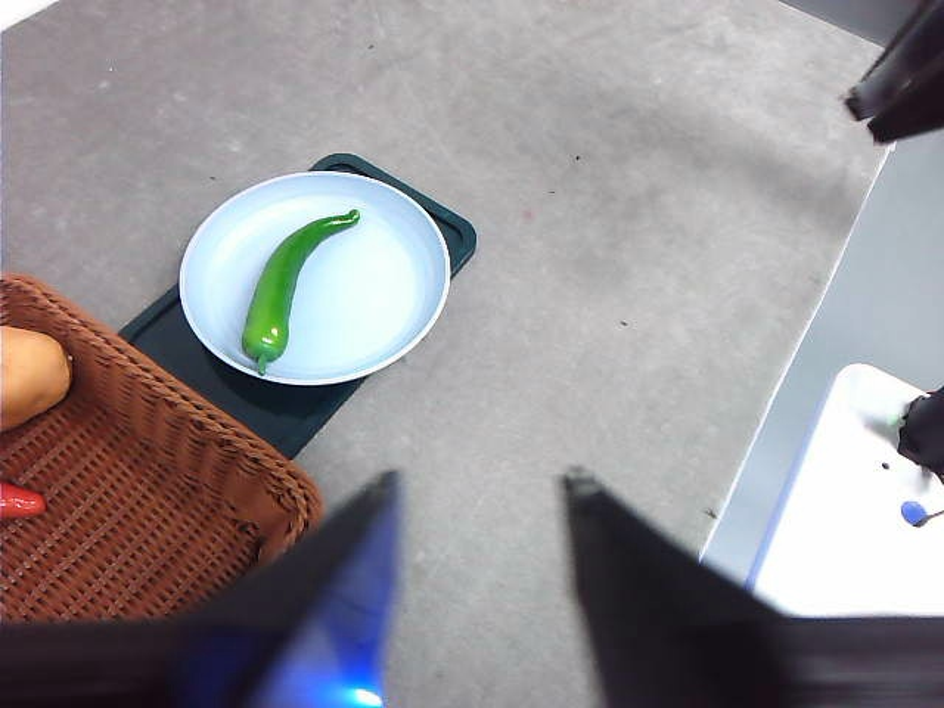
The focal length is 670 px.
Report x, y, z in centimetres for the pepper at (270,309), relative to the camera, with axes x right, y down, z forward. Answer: (-15.4, -3.3, 48.6)
